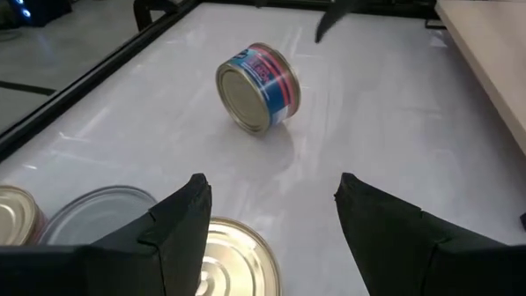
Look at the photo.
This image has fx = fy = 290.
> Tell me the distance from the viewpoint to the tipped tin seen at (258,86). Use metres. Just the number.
0.251
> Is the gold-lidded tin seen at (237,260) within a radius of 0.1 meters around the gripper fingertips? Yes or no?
Yes.
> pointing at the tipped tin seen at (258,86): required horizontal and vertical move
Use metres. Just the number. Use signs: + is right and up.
[0.000, 0.014]
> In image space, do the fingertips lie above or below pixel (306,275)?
Above.
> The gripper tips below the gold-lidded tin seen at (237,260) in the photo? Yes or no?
No.
